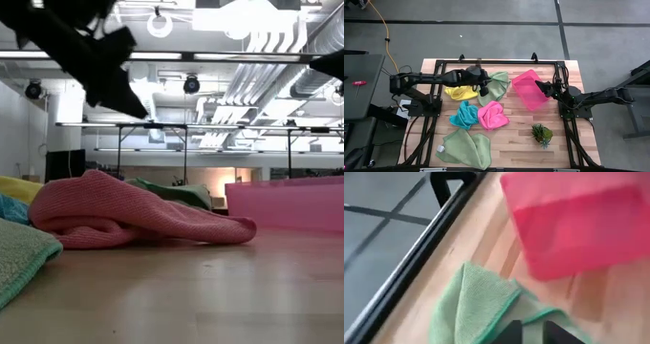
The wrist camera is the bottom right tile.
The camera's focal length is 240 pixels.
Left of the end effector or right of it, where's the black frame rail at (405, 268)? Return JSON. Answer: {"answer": "left"}
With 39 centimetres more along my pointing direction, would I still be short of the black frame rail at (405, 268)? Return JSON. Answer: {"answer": false}
